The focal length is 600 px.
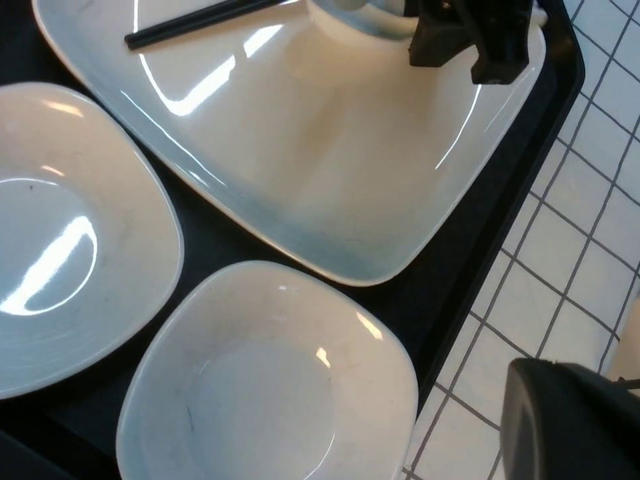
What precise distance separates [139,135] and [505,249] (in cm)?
21.9

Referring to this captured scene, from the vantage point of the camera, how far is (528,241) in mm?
371

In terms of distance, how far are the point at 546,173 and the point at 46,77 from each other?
29.7 cm

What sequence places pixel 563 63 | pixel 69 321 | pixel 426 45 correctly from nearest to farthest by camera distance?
pixel 69 321 < pixel 426 45 < pixel 563 63

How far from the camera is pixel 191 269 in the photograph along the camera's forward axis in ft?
0.969

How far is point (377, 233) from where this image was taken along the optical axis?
0.329 meters

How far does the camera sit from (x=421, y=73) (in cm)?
36.8

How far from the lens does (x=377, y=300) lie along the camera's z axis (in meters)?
0.326

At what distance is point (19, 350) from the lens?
0.252m

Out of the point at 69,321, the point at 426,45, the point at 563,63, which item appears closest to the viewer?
the point at 69,321

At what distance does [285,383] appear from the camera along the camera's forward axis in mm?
294

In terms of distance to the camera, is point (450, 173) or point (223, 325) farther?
point (450, 173)

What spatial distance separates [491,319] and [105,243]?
0.707 feet

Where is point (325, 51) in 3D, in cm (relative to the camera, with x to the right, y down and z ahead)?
(0.3, -11.0, 35.2)

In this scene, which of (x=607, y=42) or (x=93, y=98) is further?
(x=607, y=42)

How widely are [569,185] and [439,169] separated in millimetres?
102

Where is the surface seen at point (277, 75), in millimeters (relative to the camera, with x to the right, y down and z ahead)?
(-24, -92, 338)

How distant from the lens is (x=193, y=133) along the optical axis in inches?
12.33

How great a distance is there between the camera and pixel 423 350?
0.328 m

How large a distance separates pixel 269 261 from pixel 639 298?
254 millimetres

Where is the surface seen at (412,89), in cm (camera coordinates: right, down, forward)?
(5.6, -9.1, 36.3)

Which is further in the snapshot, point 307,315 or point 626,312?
point 626,312

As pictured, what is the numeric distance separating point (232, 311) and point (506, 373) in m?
0.165
